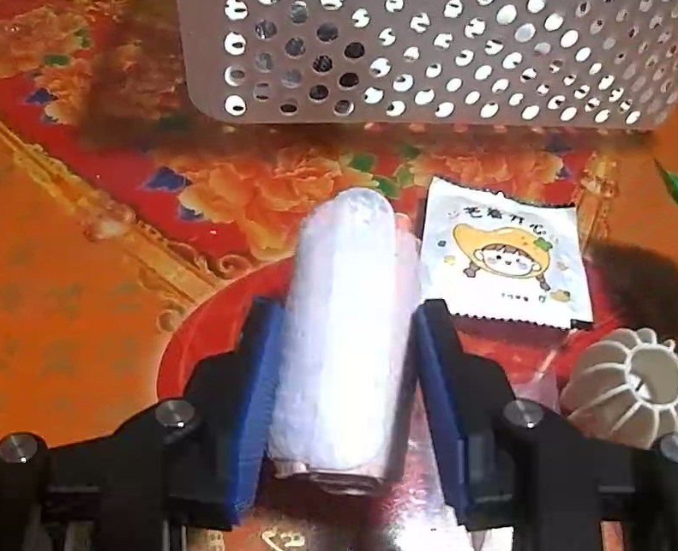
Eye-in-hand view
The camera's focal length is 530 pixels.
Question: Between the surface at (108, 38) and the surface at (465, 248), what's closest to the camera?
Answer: the surface at (465, 248)

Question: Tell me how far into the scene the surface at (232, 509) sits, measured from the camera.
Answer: 7.2 centimetres

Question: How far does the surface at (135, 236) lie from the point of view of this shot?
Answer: 18.6 centimetres

